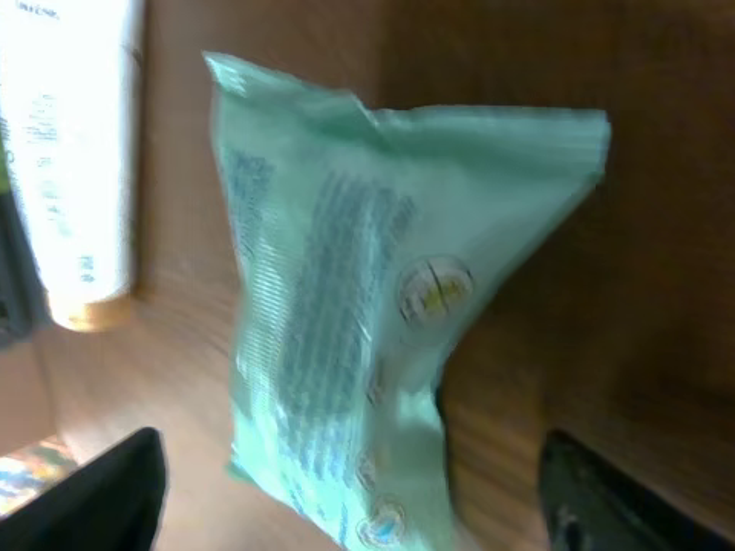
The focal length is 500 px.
Horizontal and vertical move so the jaws point at the tube near x=63, y=45? Go 12.1 cm left and 7.3 cm up.
How far ahead of your fingertips is the teal pouch, counting only the way the gripper faces? 1.1 cm forward.
how far left-right is the teal pouch relative to the hand Maybe 0.9 cm right.
